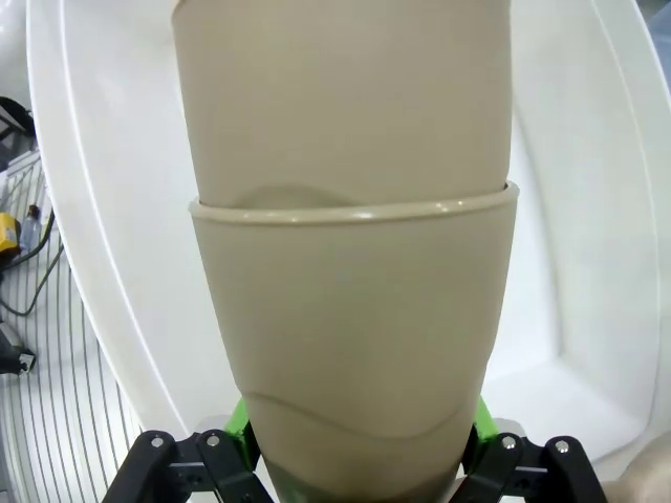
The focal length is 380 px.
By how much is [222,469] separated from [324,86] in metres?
0.09

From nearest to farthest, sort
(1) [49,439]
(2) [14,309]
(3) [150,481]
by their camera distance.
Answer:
(3) [150,481]
(1) [49,439]
(2) [14,309]

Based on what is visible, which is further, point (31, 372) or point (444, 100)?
point (31, 372)

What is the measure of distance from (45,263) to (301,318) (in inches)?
27.68

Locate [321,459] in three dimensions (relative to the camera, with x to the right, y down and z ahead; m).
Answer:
(-0.004, 0.045, 0.079)

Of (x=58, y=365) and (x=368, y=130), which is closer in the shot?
(x=368, y=130)

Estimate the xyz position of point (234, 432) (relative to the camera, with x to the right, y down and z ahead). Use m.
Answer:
(-0.029, 0.047, 0.096)

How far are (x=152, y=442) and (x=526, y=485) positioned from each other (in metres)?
0.10

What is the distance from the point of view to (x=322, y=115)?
0.05 m

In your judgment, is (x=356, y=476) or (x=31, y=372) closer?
(x=356, y=476)

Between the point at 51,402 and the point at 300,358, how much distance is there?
64.2 cm

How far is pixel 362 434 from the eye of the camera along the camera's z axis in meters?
0.07

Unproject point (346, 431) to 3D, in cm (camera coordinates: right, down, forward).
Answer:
(0.2, 3.5, 7.4)

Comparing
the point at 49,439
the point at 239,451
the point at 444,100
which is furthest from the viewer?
the point at 49,439

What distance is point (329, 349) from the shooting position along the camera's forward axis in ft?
0.21

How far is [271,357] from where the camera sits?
2.73 inches

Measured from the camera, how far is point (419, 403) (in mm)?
72

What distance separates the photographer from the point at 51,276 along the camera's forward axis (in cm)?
52.9

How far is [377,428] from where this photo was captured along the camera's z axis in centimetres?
7.3

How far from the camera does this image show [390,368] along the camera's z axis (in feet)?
0.22

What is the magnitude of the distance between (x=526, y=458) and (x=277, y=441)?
66mm

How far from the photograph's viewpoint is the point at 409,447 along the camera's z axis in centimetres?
7.8

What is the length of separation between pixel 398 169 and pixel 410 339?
3.0 cm
